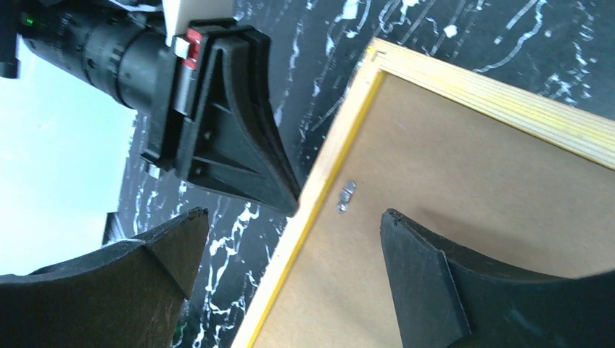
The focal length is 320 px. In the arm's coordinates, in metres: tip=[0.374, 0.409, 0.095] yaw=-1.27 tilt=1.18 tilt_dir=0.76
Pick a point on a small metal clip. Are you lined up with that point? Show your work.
Small metal clip: at (349, 188)
Going straight down, the gripper lands at: (371, 213)
Gap right in the picture ≈ -0.016 m
Gap up in the picture ≈ 0.016 m
Picture right, in the arm's axes = (cos(yaw), sin(yaw)) = (cos(-1.27), sin(-1.27)) = (0.296, -0.955)
Picture up, in the arm's axes = (-sin(yaw), cos(yaw)) = (0.955, 0.296)
Move = gap right × picture right + gap up × picture up = -0.016 × (0.296, -0.955) + 0.016 × (0.955, 0.296) = (0.011, 0.020) m
Target = tip + move = (0.374, 0.409) + (0.011, 0.020) = (0.385, 0.429) m
Length of the move = √(0.011² + 0.020²) = 0.023 m
Lined up (within 0.02 m)? 0.023 ≥ 0.02, so no
